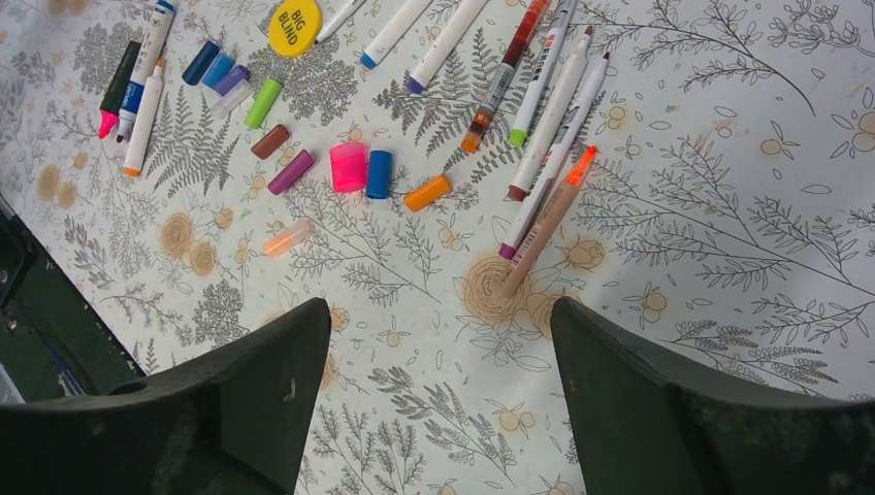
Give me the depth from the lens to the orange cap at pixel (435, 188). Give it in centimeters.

Maybe 28.6 centimeters.

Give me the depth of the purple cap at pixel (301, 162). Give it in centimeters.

Maybe 32.8 centimeters.

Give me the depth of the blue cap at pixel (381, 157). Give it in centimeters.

Maybe 30.0 centimeters.

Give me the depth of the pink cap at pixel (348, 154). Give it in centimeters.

Maybe 30.8 centimeters.

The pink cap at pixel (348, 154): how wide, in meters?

0.024 meters

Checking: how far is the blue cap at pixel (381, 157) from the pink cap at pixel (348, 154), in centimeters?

Looks like 2.6 centimeters.

